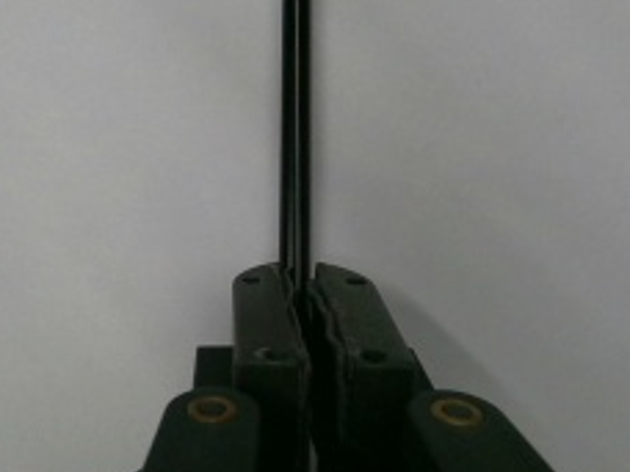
Seen from the camera, the thin black stick located at (294, 114) lies at a depth of 4.5 in.
The surface at (382, 95) and the thin black stick located at (294, 114) are 0.7 in apart.
From the lens, the surface at (75, 376) is about 4.1 in away.
The estimated distance from the surface at (75, 376) to the surface at (48, 354) is 0.3 in.
